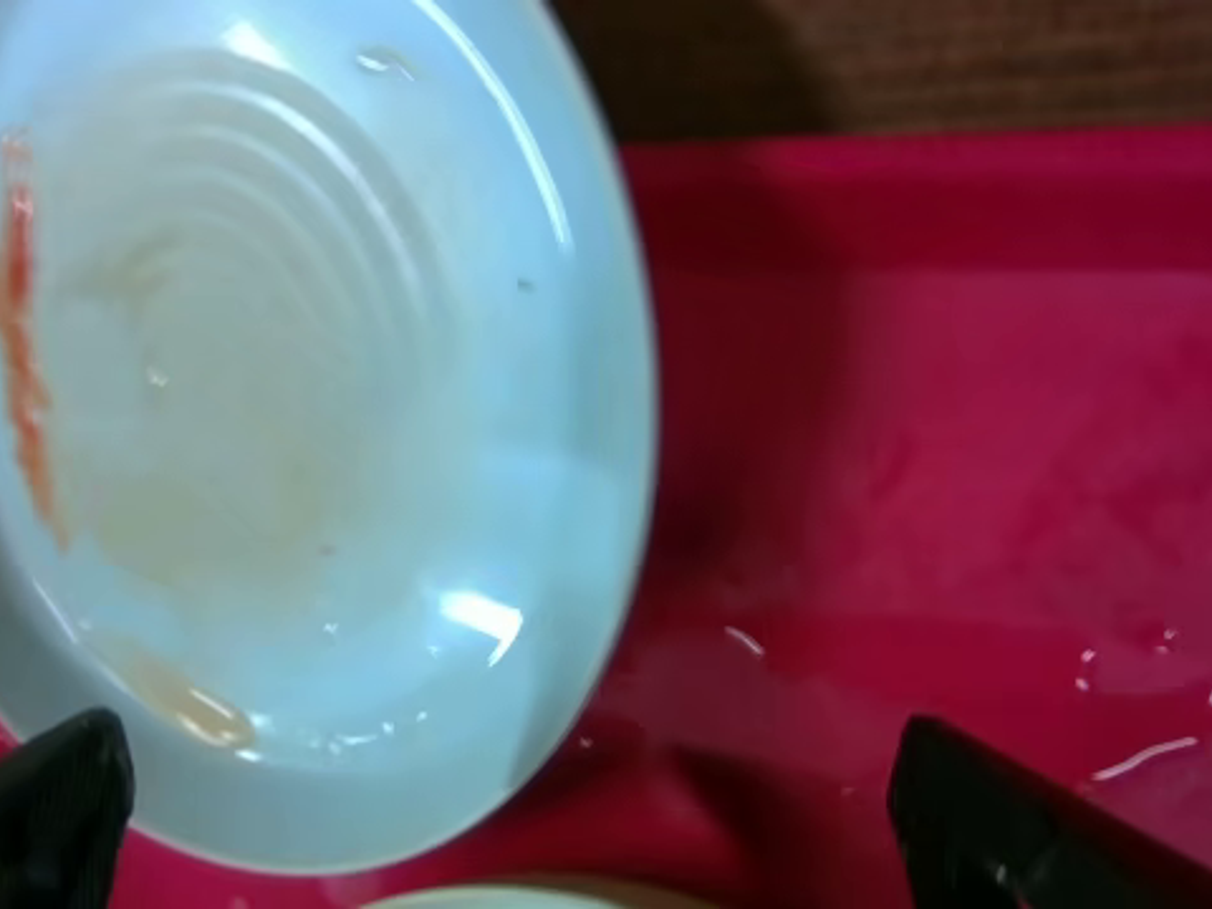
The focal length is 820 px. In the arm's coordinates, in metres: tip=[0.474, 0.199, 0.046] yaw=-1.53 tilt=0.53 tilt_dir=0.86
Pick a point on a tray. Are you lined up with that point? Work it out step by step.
Tray: pixel (991, 521)
Spot straight below the gripper: (575, 686)
Offset right in the picture: about 0.053 m
Offset up in the picture: about 0.024 m
Picture right, in the arm's axes = (cos(yaw), sin(yaw)) = (cos(-1.53), sin(-1.53)) = (0.041, -0.999)
Picture up, in the arm's axes = (-sin(yaw), cos(yaw)) = (0.999, 0.041)
Move = offset right * picture right + offset up * picture up = 0.053 * (0.041, -0.999) + 0.024 * (0.999, 0.041) = (0.026, -0.052) m
New position = tip + move = (0.474, 0.199) + (0.026, -0.052) = (0.500, 0.147) m
Distance to move = sqrt(0.026^2 + (-0.052)^2) = 0.058 m
Lined up (within 0.02 m)? 0.058 >= 0.02, so no
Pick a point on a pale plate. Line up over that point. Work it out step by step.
Pale plate: pixel (347, 339)
Spot straight below the gripper: (575, 686)
Offset right in the picture: about -0.049 m
Offset up in the picture: about 0.051 m
Picture right, in the arm's axes = (cos(yaw), sin(yaw)) = (cos(-1.53), sin(-1.53)) = (0.041, -0.999)
Picture up, in the arm's axes = (-sin(yaw), cos(yaw)) = (0.999, 0.041)
Move = offset right * picture right + offset up * picture up = -0.049 * (0.041, -0.999) + 0.051 * (0.999, 0.041) = (0.049, 0.051) m
New position = tip + move = (0.474, 0.199) + (0.049, 0.051) = (0.523, 0.250) m
Distance to move = sqrt(0.049^2 + 0.051^2) = 0.071 m
Already lined up (within 0.02 m)? 0.071 >= 0.02, so no
